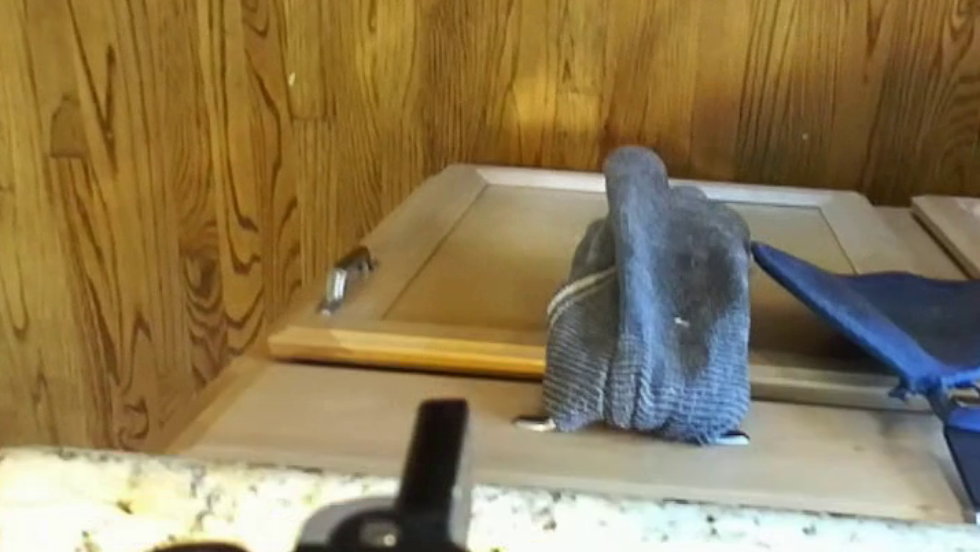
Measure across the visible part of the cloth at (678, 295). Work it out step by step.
Physical size ≈ 11.2 cm
Opposite edges: (562, 288), (748, 300)
Apparent size = √((748 − 562)² + (300 − 288)²) = 186 px
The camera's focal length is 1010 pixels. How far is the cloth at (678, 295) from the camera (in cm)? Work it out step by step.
Depth = focal length × physical size ÷ apparent size = 1010 × 11.2 ÷ 186 = 60.8 cm
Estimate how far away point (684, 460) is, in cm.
51.6
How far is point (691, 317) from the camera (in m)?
0.59
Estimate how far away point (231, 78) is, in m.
1.33
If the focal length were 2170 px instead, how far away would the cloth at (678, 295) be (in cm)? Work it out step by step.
Depth = focal length × physical size ÷ apparent size = 2170 × 11.2 ÷ 186 = 130.7 cm
